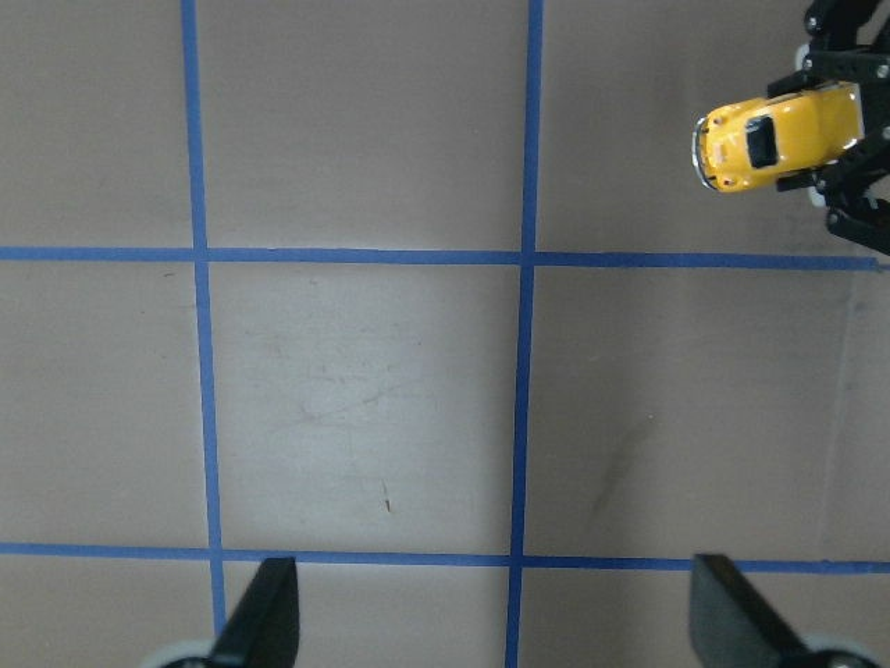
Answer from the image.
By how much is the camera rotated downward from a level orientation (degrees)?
about 80 deg
